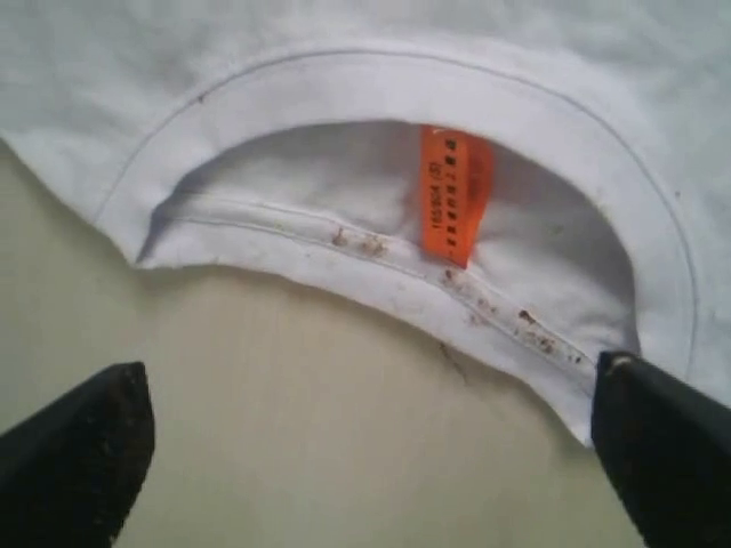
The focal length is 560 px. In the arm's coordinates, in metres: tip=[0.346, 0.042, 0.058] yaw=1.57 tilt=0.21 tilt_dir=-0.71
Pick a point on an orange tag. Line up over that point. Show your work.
Orange tag: at (456, 194)
Going straight down, the gripper lands at: (400, 230)
Offset right in the image ≈ 0.017 m
Offset up in the image ≈ 0.019 m
Image right, in the arm's axes = (cos(yaw), sin(yaw)) = (cos(1.57), sin(1.57)) = (0.001, 1.000)
Image up, in the arm's axes = (-sin(yaw), cos(yaw)) = (-1.000, 0.001)
Move = offset right * image right + offset up * image up = 0.017 * (0.001, 1.000) + 0.019 * (-1.000, 0.001) = (-0.019, 0.017) m
New position = tip + move = (0.346, 0.042) + (-0.019, 0.017) = (0.327, 0.059) m
Distance to move = sqrt((-0.019)^2 + 0.017^2) = 0.025 m
Lined up already (within 0.02 m)? 0.025 >= 0.02, so no
